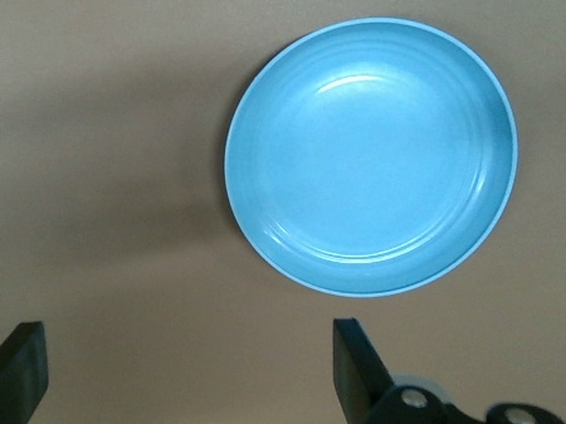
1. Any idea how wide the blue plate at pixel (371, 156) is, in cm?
Approximately 19.6 centimetres.
